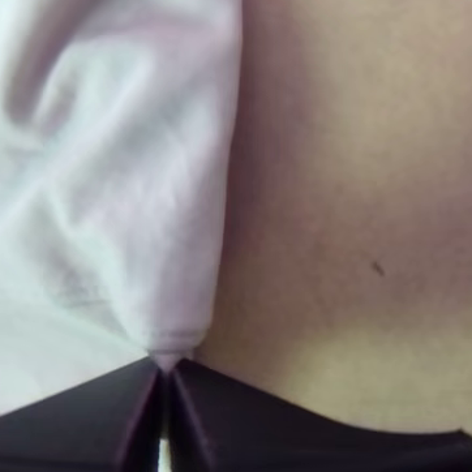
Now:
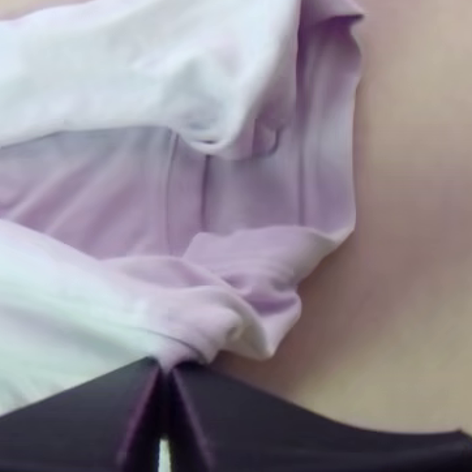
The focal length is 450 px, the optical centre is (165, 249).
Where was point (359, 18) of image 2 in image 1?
out of view
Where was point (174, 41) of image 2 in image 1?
out of view
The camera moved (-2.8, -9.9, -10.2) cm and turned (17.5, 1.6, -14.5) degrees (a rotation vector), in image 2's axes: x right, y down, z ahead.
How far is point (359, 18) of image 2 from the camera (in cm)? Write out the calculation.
Match in image 1: out of view, so can't triangulate
Depth ~ 21.9 cm
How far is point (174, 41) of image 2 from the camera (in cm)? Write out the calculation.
Match in image 1: out of view, so can't triangulate
Depth ~ 22.4 cm
